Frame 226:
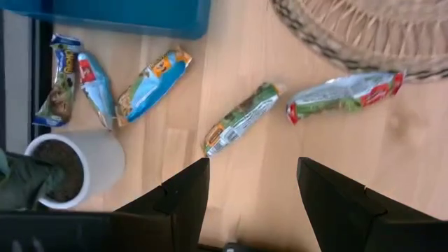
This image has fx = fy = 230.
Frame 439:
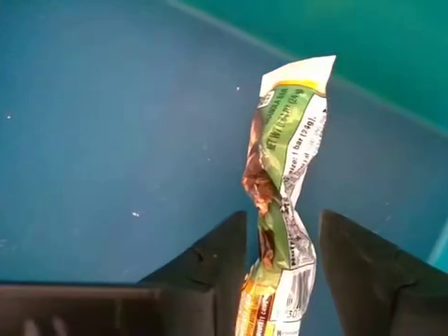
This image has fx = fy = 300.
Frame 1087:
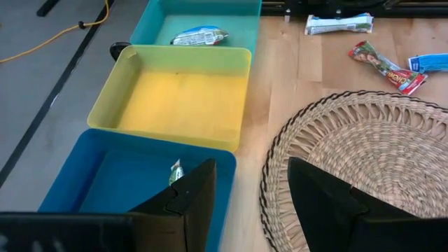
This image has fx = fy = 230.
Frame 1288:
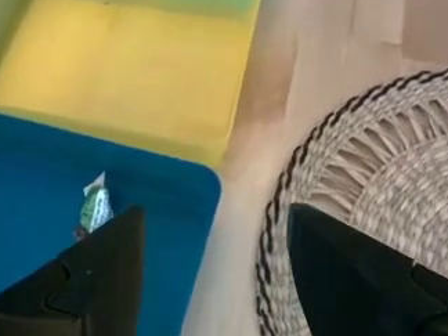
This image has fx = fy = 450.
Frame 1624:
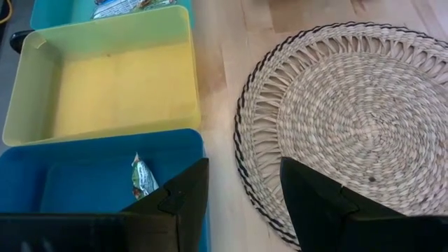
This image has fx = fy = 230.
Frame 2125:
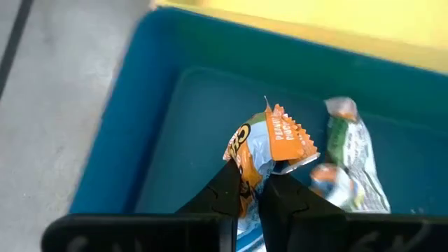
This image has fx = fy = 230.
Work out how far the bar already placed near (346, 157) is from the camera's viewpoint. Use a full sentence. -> The bar already placed near (346, 157) sits 15.0 cm from the camera.
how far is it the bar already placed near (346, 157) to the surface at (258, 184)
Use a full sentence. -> As the crow flies, the bar already placed near (346, 157) to the surface at (258, 184) is 9.8 cm.
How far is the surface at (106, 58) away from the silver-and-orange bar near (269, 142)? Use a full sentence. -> The direct distance between the surface at (106, 58) and the silver-and-orange bar near (269, 142) works out to 20.5 cm.
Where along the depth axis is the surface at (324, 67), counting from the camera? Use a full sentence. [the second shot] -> In camera coordinates, the surface at (324, 67) has a depth of 10.4 cm.
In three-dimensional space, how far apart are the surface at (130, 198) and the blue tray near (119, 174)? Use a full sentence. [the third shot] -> The surface at (130, 198) and the blue tray near (119, 174) sit about 5.0 cm from each other.
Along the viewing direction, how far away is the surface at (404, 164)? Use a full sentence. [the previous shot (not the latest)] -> The surface at (404, 164) sits 28.9 cm from the camera.
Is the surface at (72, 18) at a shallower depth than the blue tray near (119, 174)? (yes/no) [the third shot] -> no
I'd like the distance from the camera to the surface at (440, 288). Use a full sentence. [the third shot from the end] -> The z-distance from the camera to the surface at (440, 288) is 7.0 cm.
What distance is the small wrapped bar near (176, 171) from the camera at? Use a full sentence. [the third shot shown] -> The distance between the lens and the small wrapped bar near (176, 171) is 35.6 cm.
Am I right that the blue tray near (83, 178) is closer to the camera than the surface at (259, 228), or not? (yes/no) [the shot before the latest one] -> no
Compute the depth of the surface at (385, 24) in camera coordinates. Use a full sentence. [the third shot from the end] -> The distance between the lens and the surface at (385, 24) is 45.2 cm.
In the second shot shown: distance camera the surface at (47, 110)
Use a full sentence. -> The surface at (47, 110) lies at roughly 14.4 cm from the camera.
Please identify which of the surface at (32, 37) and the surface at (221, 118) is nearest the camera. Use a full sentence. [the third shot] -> Between the surface at (32, 37) and the surface at (221, 118), the lens is nearest to the surface at (221, 118).
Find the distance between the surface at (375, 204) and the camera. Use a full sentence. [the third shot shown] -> Measured from the camera, the surface at (375, 204) is 6.1 cm away.
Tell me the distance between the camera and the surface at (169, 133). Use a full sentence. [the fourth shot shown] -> The depth of the surface at (169, 133) is 39.7 cm.
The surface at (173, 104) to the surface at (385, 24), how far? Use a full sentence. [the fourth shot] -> Measured in 3D, the distance from the surface at (173, 104) to the surface at (385, 24) is 22.2 cm.
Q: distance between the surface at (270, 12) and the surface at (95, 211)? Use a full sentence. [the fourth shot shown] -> The vector from the surface at (270, 12) to the surface at (95, 211) has a length of 26.6 cm.
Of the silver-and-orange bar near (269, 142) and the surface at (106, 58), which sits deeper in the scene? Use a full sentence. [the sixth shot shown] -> Comparing the silver-and-orange bar near (269, 142) with the surface at (106, 58), the object at greater depth is the surface at (106, 58).
